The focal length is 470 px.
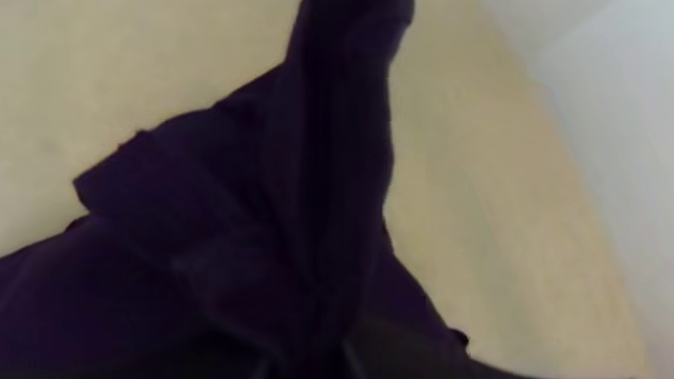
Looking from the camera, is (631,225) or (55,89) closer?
(55,89)

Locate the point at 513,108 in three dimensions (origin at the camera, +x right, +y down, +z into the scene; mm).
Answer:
(202, -92, 506)

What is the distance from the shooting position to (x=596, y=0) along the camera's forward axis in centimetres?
92.5

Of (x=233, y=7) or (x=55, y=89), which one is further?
(x=233, y=7)

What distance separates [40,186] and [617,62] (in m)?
1.012

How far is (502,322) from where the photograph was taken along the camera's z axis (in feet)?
1.221

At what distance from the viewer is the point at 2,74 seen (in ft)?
0.770

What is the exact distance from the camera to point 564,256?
1.494 feet

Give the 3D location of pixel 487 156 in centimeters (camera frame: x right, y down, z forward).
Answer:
(14.8, -3.3, 44.5)

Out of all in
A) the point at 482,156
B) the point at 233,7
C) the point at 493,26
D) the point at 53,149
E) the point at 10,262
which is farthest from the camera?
the point at 493,26

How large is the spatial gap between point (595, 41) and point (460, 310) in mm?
821

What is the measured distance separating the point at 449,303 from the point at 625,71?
0.777 m

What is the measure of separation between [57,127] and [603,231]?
1.928 ft

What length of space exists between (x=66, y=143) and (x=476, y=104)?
0.383 meters

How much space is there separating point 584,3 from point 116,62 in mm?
1053

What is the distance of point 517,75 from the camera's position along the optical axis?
545 mm

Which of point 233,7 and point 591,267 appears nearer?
point 233,7

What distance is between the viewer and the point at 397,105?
0.402m

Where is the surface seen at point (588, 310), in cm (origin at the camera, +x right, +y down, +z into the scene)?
(27.7, 13.0, 45.1)

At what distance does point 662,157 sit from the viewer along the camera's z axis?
770 millimetres

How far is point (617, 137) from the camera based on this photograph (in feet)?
2.778

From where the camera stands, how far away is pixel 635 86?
2.655 ft

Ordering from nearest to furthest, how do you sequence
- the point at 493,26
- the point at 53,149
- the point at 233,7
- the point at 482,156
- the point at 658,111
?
1. the point at 53,149
2. the point at 233,7
3. the point at 482,156
4. the point at 493,26
5. the point at 658,111
